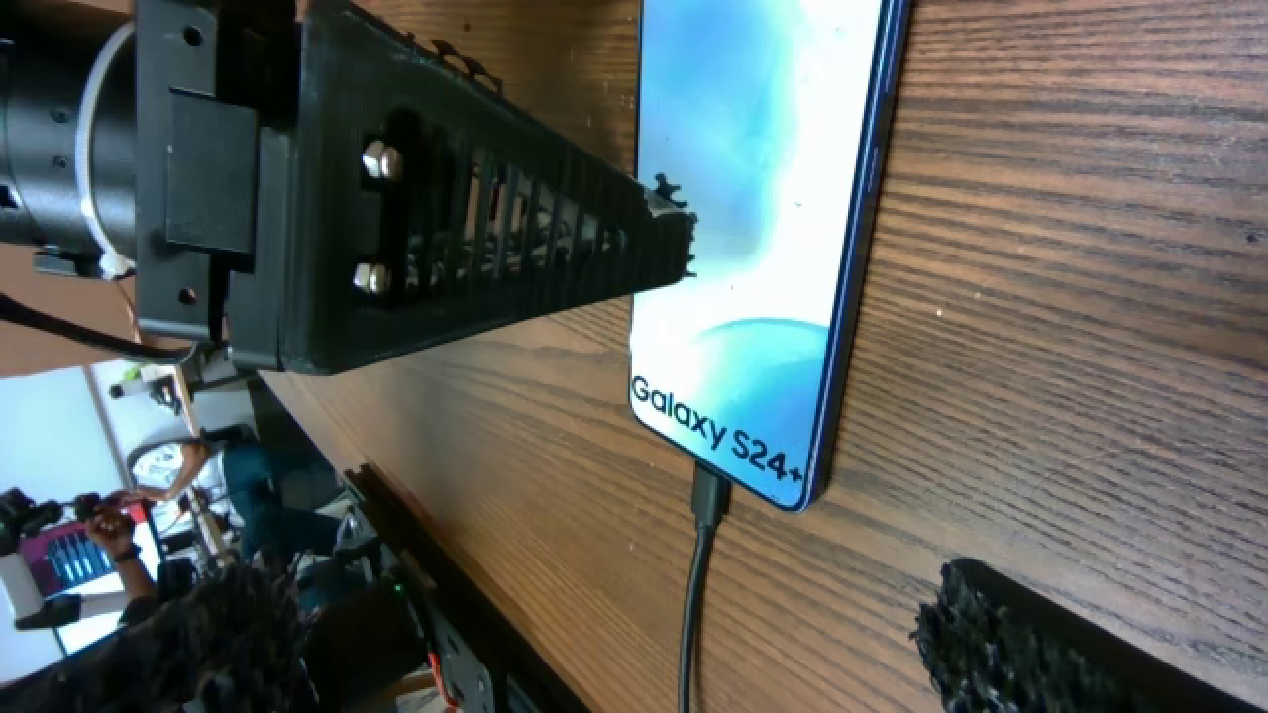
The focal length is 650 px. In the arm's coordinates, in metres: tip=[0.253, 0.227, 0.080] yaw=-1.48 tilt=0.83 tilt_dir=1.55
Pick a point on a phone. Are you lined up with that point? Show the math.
Phone: pixel (767, 70)
Spot straight below the gripper: (912, 412)
Error right in the image ≈ -0.043 m
Error up in the image ≈ 0.076 m
Image right, in the arm's axes = (cos(yaw), sin(yaw)) = (cos(-1.48), sin(-1.48)) = (0.091, -0.996)
Image up, in the arm's axes = (-sin(yaw), cos(yaw)) = (0.996, 0.091)
Move = error right × image right + error up × image up = -0.043 × (0.091, -0.996) + 0.076 × (0.996, 0.091) = (0.072, 0.050) m
New position = tip + move = (0.253, 0.227) + (0.072, 0.050) = (0.325, 0.277) m
Distance to move = √(0.072² + 0.050²) = 0.088 m
Lined up (within 0.02 m)? 0.088 ≥ 0.02, so no
